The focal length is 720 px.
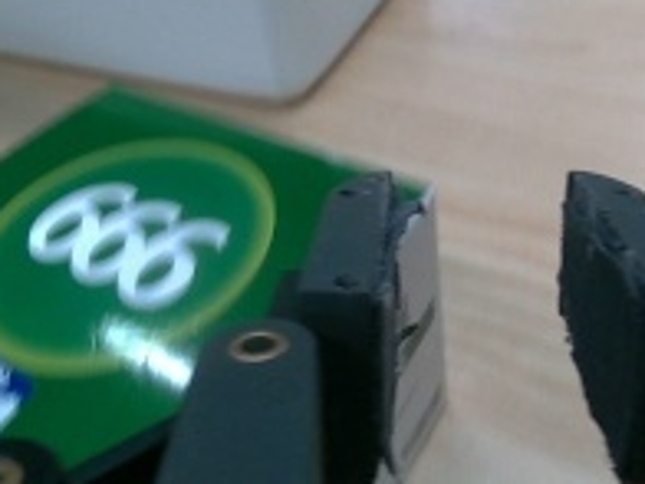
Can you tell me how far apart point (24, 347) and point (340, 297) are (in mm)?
68

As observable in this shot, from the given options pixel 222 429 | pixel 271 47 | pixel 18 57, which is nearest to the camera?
pixel 222 429

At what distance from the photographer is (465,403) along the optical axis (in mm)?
183

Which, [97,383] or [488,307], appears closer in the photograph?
[97,383]

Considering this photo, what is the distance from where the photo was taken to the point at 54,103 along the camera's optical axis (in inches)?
12.24

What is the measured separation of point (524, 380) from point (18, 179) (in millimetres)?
127

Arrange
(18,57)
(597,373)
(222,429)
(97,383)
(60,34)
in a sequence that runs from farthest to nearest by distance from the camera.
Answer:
(18,57) → (60,34) → (97,383) → (597,373) → (222,429)

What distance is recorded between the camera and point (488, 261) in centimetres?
21.3

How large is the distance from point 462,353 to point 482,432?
24 mm

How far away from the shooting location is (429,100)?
0.899ft

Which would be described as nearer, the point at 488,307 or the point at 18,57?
the point at 488,307

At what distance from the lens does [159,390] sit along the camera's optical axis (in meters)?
0.11

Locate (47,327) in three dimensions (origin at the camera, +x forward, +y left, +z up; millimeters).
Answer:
(123, 43, -13)

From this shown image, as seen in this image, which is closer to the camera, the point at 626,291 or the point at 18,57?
the point at 626,291

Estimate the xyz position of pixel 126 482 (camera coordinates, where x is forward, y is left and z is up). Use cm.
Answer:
(7.2, 1.8, -2.2)

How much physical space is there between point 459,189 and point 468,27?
0.11 metres

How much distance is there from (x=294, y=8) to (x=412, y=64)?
0.211 ft

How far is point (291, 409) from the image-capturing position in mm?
63

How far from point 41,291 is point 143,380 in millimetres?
28

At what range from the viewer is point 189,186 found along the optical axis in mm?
140

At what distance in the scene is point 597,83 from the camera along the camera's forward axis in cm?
26.6

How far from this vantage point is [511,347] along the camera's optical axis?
0.19 meters

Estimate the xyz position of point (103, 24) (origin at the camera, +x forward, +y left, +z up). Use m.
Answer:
(0.289, 0.085, 0.086)
